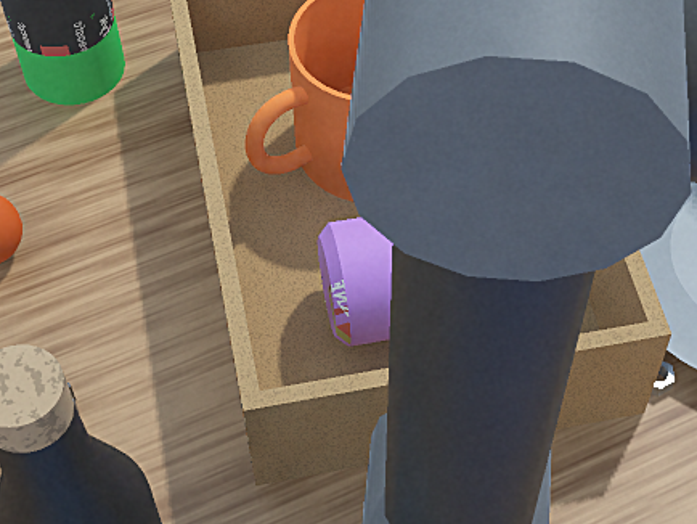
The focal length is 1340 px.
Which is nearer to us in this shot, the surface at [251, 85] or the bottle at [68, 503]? The bottle at [68, 503] is closer.
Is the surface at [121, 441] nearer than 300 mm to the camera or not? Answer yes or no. No.
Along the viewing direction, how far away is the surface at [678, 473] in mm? Somewhere near 657 mm.
